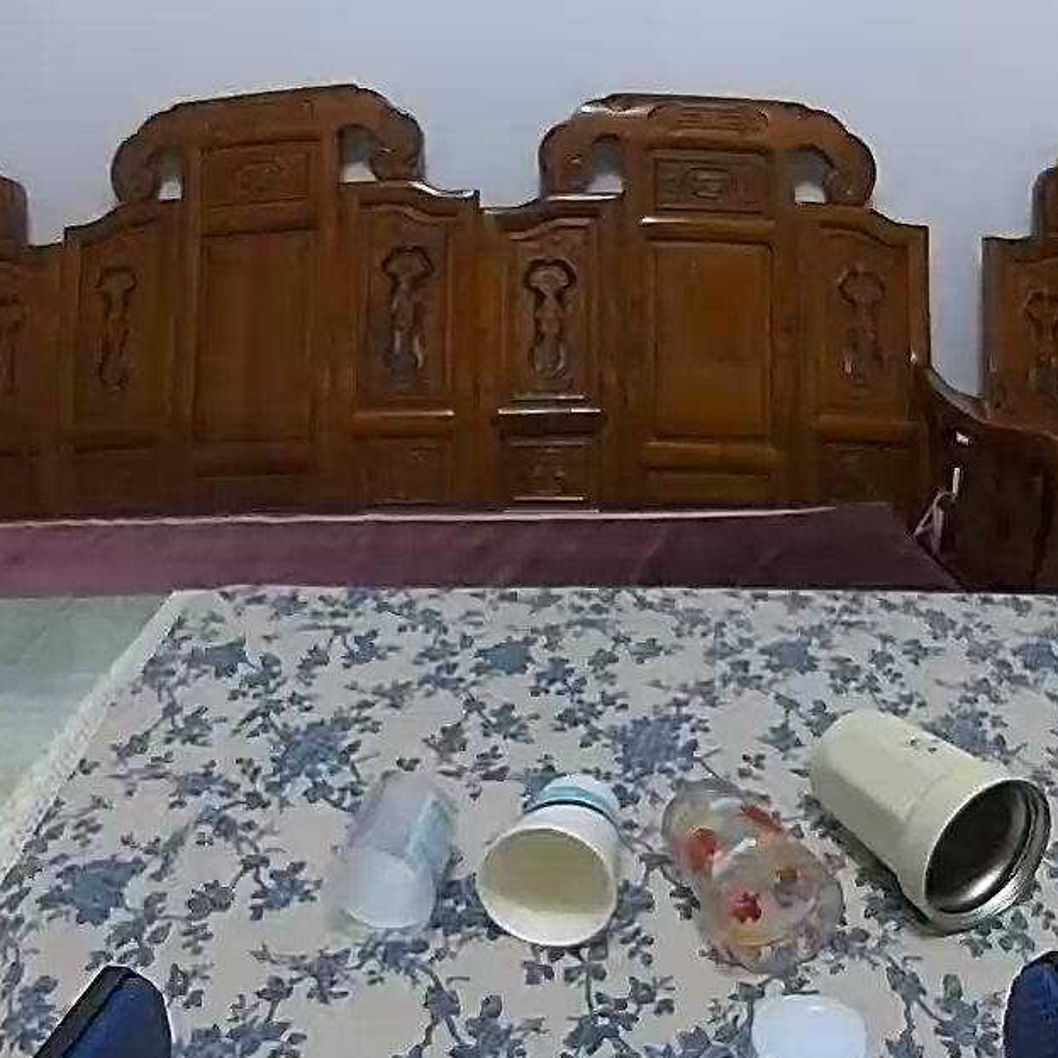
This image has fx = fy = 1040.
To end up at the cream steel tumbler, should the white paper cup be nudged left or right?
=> Right
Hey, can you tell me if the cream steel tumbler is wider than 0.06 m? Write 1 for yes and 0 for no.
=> 1
